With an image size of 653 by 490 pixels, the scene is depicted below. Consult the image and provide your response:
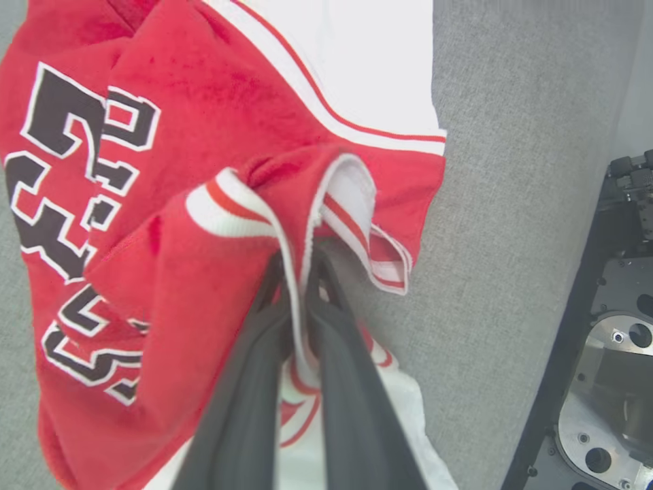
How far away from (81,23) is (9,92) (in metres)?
0.051

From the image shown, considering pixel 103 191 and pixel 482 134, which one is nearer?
pixel 103 191

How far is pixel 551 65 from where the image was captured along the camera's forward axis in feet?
0.718

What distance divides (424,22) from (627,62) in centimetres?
16.0

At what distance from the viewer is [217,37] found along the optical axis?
0.151m

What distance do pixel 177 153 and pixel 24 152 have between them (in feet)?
0.298

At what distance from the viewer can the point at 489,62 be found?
21.4 centimetres

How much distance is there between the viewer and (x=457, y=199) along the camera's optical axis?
19.9 centimetres

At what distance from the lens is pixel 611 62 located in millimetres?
226

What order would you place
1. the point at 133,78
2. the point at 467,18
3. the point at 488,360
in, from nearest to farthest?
1. the point at 133,78
2. the point at 488,360
3. the point at 467,18

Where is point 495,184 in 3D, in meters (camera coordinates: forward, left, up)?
(0.203, -0.103, 0.037)

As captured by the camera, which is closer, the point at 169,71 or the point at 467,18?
the point at 169,71

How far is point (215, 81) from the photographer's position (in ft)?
0.495

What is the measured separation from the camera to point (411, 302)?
0.187m

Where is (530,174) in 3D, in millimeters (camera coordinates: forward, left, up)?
(206, -127, 44)

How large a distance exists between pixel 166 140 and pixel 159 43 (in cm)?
4.4

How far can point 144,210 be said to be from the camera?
147 mm

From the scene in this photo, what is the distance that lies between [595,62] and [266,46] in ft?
0.749

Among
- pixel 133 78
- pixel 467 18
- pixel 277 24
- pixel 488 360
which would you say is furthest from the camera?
pixel 467 18

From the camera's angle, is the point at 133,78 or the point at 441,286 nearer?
the point at 133,78

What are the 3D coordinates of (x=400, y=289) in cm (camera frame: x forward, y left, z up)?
(18.3, -4.0, -2.4)

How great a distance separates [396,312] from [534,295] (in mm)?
86

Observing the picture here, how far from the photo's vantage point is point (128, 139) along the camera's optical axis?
0.143 meters
